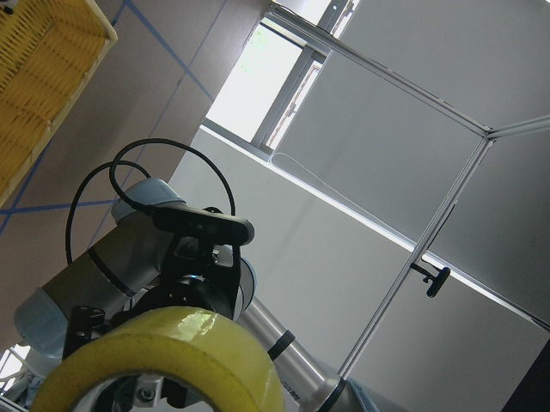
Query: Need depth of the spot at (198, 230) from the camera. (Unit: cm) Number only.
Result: 36.5
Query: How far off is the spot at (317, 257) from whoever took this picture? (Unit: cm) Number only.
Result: 262.0
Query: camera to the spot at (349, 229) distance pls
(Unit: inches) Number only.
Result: 101.9
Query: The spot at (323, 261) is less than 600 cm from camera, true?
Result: Yes.
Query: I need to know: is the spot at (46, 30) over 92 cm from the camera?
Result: No.
